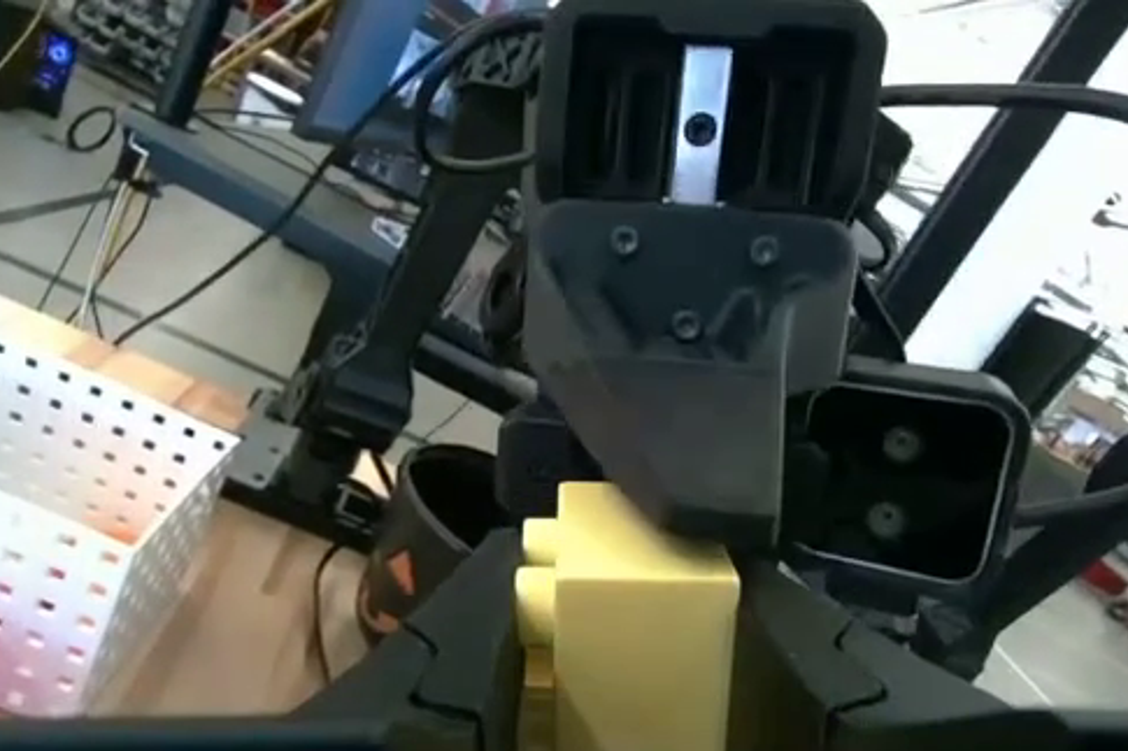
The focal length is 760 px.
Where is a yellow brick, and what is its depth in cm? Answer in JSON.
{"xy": [633, 628], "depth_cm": 8.2}
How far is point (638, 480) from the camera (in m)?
0.089
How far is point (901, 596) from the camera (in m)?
0.179
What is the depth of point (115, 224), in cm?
111.6
